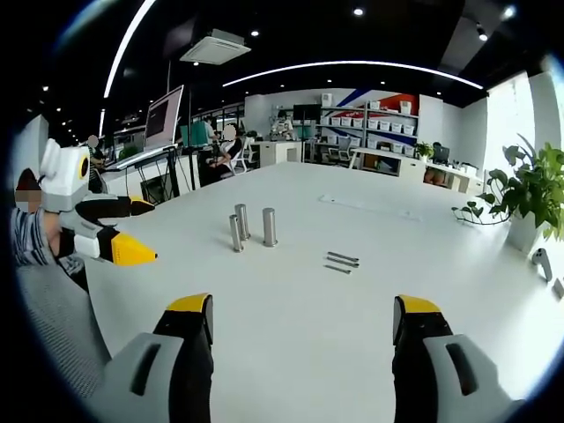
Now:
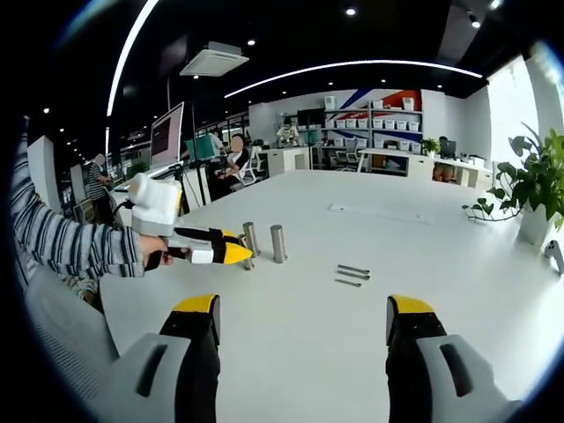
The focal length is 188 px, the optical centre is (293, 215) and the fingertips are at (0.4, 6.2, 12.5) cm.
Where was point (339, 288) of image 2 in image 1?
[329, 274]
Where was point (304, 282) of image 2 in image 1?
[294, 266]
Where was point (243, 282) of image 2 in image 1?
[233, 264]
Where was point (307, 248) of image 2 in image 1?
[297, 235]
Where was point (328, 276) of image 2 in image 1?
[317, 262]
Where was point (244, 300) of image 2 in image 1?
[234, 283]
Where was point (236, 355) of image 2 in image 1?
[227, 341]
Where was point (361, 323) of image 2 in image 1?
[351, 309]
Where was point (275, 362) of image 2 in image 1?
[264, 347]
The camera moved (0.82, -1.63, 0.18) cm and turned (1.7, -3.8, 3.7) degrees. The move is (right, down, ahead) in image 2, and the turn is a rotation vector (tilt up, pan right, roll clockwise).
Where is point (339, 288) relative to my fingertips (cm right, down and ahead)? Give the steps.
Same point in image 1: (329, 274)
Lens distortion: too large to triangulate
Depth ~ 24.8 cm
Right of the camera ~ 6.6 cm
Down from the camera ~ 10.4 cm
Offset = (right, down, depth) - fingertips = (6.6, 10.4, 24.8) - (0.4, 6.2, 12.5) = (6.2, 4.2, 12.3) cm
If I closed now, would that point be between the fingertips? no
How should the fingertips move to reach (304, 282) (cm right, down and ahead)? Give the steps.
Same point in image 1: (294, 266)
Lens distortion: too large to triangulate
Depth ~ 26.7 cm
Right of the camera ~ 1.6 cm
Down from the camera ~ 10.0 cm
Offset = (right, down, depth) - fingertips = (1.6, 10.0, 26.7) - (0.4, 6.2, 12.5) = (1.2, 3.8, 14.2) cm
If I closed now, would that point be between the fingertips? no
